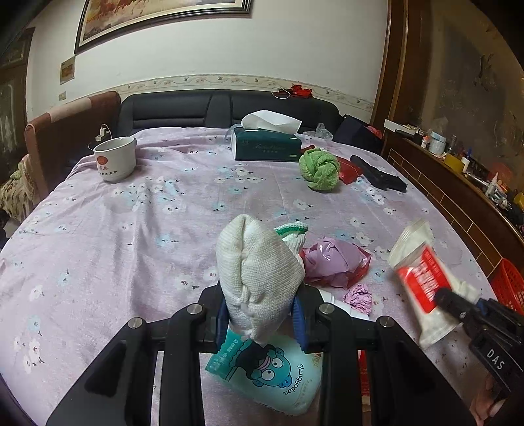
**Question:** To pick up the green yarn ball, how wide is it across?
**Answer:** To grasp the green yarn ball, the gripper must open about 0.073 m.

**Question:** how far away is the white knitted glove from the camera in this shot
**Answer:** The estimated depth of the white knitted glove from the camera is 0.081 m.

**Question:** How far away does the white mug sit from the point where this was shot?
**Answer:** The white mug sits 0.269 m from the camera.

